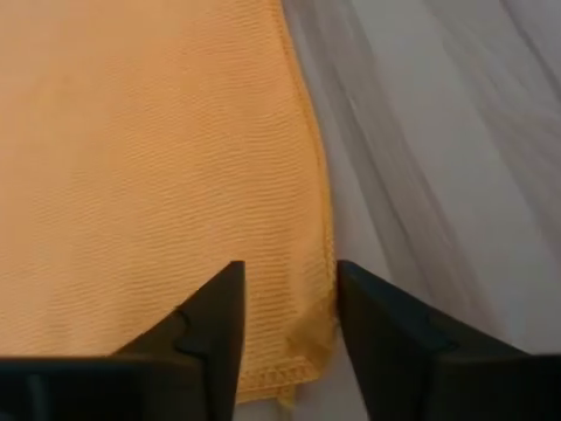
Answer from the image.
What is the distance between the camera and point (437, 313) (centimeters)?
Answer: Around 7.4 cm
What is the distance between the camera and the orange towel at (91, 176) (centimeters)?
Answer: Around 15.5 cm
What is the distance between the camera and point (136, 353) (centimeters)?
Answer: Around 5.6 cm
What is the distance between the camera and the pale wooden table at (489, 152) (centimeters)?
Answer: Around 12.9 cm
